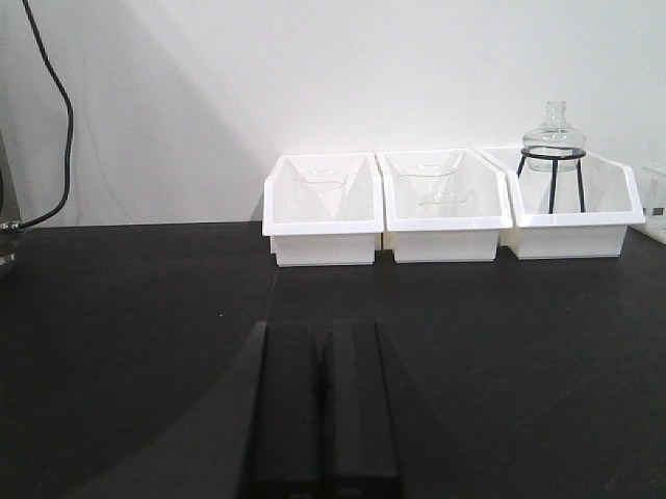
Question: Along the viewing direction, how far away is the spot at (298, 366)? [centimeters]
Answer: 9.8 centimeters

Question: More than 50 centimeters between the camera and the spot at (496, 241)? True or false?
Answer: true

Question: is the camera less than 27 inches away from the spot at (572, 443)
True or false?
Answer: true

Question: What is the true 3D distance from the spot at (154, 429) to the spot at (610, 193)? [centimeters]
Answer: 61.4 centimeters

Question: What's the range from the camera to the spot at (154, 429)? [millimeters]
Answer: 389 millimeters

